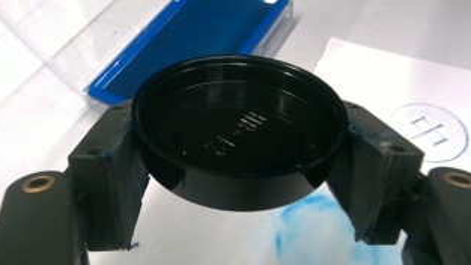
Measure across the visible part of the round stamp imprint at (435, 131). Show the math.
Physical size ≈ 3.7 cm
Edge pixels: (410, 104), (457, 156)
Size in the image = √((457 − 410)² + (156 − 104)²) = 70 px
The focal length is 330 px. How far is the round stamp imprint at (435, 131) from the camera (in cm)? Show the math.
Depth = focal length × physical size ÷ size in the image = 330 × 3.7 ÷ 70 = 17.4 cm
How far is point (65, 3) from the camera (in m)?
0.306
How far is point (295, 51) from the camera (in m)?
0.224
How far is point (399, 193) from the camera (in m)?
0.066
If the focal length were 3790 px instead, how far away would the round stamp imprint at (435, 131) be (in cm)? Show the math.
Depth = focal length × physical size ÷ size in the image = 3790 × 3.7 ÷ 70 = 200.3 cm
